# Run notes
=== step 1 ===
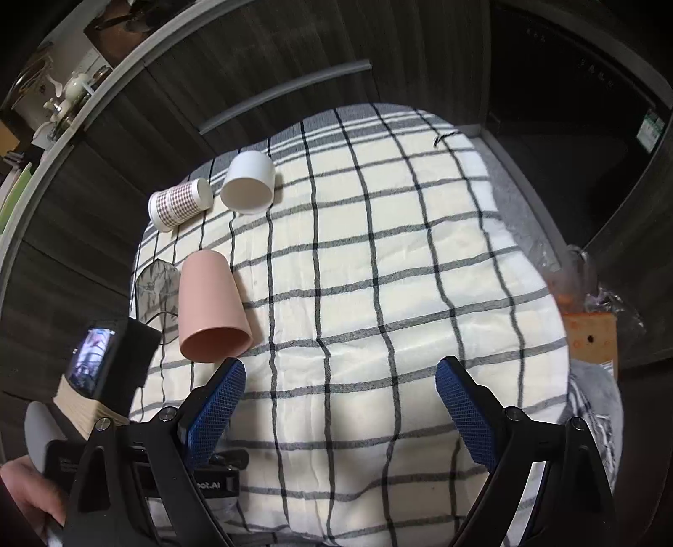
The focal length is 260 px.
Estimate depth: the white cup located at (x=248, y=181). 270 mm
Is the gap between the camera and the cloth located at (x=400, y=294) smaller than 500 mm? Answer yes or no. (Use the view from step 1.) yes
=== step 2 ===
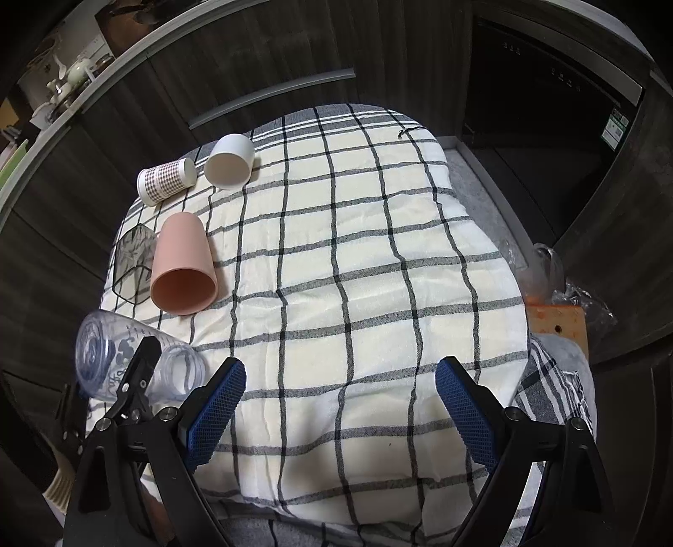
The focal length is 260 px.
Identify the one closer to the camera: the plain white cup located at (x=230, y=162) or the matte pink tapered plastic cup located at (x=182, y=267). the matte pink tapered plastic cup
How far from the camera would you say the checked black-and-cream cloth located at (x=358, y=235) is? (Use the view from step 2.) 265 mm
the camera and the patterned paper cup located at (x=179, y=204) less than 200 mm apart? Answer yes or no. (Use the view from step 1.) no
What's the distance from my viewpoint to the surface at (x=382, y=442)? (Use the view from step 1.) 190 mm
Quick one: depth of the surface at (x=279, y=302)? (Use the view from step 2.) 247 mm
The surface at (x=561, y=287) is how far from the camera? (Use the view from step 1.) 512 mm
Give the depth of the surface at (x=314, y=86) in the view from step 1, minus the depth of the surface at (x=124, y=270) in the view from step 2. 378 mm
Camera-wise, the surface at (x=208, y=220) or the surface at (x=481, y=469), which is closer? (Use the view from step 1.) the surface at (x=481, y=469)
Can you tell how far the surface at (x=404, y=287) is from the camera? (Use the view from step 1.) 235 mm
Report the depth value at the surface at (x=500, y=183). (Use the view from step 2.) 709 mm
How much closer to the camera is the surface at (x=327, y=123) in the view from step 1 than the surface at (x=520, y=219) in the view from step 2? 300 mm
